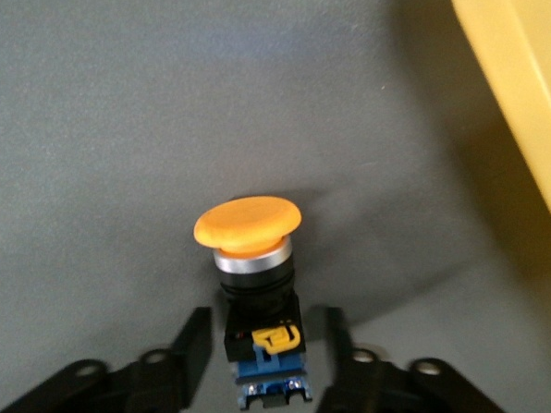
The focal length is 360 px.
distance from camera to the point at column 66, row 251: 15 centimetres
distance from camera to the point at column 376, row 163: 14 centimetres
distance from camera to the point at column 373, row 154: 14 centimetres
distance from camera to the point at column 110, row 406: 11 centimetres
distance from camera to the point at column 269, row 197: 14 centimetres
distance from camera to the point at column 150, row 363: 11 centimetres
